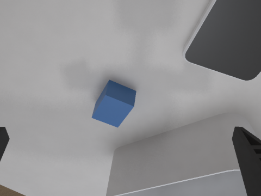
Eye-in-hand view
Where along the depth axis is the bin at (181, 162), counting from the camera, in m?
~0.301 m
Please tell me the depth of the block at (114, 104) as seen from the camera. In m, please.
~0.284 m
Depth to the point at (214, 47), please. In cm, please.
~23.7 cm
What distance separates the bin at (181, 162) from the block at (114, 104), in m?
~0.099 m
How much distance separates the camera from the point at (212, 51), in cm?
~24.1 cm
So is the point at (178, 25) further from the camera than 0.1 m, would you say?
yes
